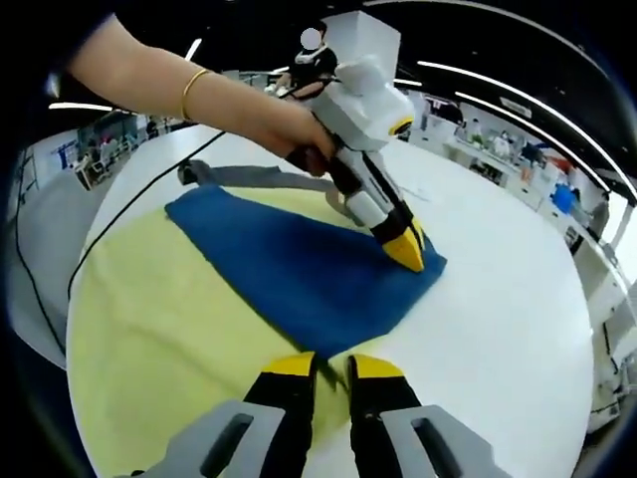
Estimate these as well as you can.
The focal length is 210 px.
In the actual world, the garment at x=299, y=269 is how far from pixel x=214, y=211 (mm)? Approximately 146mm
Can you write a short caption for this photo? A person's hand holds a yellow-tipped gripper device against blue fabric on a white table, seen from above another gripper's yellow-tipped jaws.
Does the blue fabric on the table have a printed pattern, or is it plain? The blue fabric looks plain, with no printed pattern visible.
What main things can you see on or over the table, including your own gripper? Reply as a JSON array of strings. ["blue fabric", "yellow-green fabric", "grey fabric", "black cable", "person's arm with a gold-coloured bracelet", "handheld device with a yellow tip", "my gripper jaws with yellow tips"]
